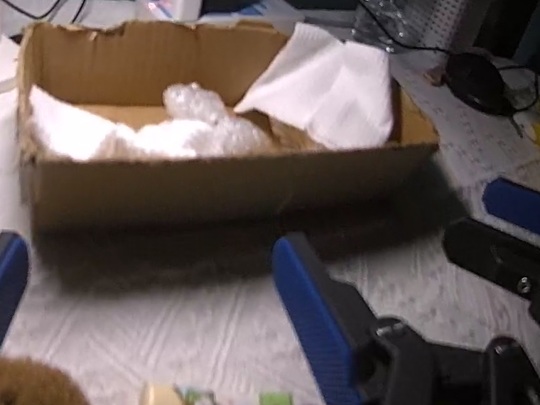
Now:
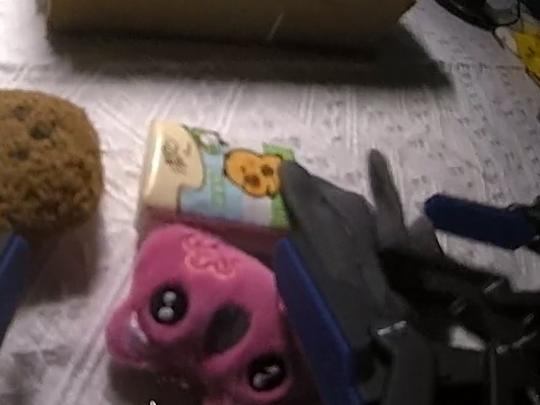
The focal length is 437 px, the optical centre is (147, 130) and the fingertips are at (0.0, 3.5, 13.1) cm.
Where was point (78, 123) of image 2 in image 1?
out of view
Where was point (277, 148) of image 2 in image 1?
[275, 397]
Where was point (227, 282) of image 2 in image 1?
out of view
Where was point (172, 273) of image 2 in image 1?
out of view
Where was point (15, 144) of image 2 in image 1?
out of view
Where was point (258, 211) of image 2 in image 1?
out of view
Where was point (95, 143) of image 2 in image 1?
out of view
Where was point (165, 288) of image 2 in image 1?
out of view
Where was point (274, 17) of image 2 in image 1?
[282, 197]
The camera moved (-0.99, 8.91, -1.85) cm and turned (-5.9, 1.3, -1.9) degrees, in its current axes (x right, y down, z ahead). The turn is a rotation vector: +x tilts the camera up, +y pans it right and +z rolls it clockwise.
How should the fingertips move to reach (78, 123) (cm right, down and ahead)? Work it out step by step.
Match in image 1: out of view, so can't triangulate
Estimated depth ≈ 16.2 cm
Right of the camera = (x − centre x) × depth / focal length = (78 − 147) × 16.2 / 437 = -2.6 cm
Down from the camera = (y − centre y) × depth / focal length = (123 − 130) × 16.2 / 437 = -0.3 cm
Offset = (right, down, depth) − fingertips = (-2.6, -0.3, 16.2) − (0.0, 3.5, 13.1) = (-2.6, -3.8, 3.1) cm
Would the fingertips close on that exact spot? no
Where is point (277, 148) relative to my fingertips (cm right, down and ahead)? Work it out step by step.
Match in image 1: (275, 397)
Lens distortion: too large to triangulate
Estimated depth ≈ 18.0 cm
Right of the camera ≈ 5.5 cm
Down from the camera ≈ 0.8 cm
Offset = (right, down, depth) − fingertips = (5.5, 0.8, 18.0) − (0.0, 3.5, 13.1) = (5.5, -2.7, 4.9) cm
Would the fingertips close on that exact spot? no
